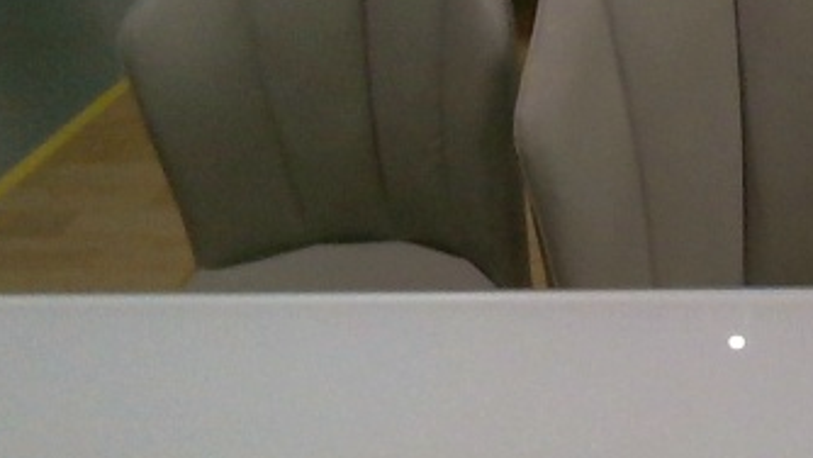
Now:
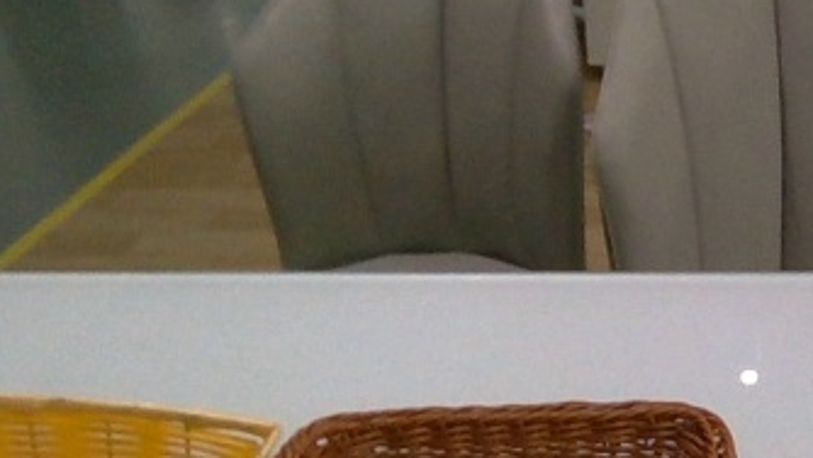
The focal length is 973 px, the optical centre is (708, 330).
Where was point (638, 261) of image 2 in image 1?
[576, 263]
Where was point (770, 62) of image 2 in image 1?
[725, 29]
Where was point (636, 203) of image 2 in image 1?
[569, 197]
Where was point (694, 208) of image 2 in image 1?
[642, 198]
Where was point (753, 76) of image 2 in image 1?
[705, 47]
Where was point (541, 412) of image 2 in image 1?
out of view
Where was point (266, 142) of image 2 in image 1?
[164, 124]
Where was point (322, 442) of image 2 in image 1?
out of view
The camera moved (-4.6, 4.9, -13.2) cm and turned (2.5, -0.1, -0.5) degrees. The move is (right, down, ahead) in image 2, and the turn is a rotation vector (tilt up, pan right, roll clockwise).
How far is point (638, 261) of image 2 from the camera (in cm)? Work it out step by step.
Same point in image 1: (576, 263)
Lens distortion: small
With the camera's turn undone = (576, 263) rotated by (-2.5, 0.1, 0.5) degrees = (578, 304)
Disparity in x = 578 - 638 = -60 px
Pixels from centre = 578 - 708 = -130 px
Depth = (focal length * move right - pixels from centre * move ahead) / disparity = (973 * (-4.6) - (-130) * (-13.2)) / (-60) = (-4475.8 - 1716) / (-60) = -6191.8 / (-60) = 103.2 cm
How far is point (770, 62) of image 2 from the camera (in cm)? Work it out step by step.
Same point in image 1: (725, 29)
Lens distortion: small
With the camera's turn undone = (725, 29) rotated by (-2.5, 0.1, 0.5) degrees = (729, 75)
Disparity in x = 729 - 770 = -41 px
Pixels from centre = 729 - 708 = 21 px
Depth = (focal length * move right - pixels from centre * move ahead) / disparity = (973 * (-4.6) - 21 * (-13.2)) / (-41) = (-4475.8 - (-277.2)) / (-41) = -4198.6 / (-41) = 102.4 cm
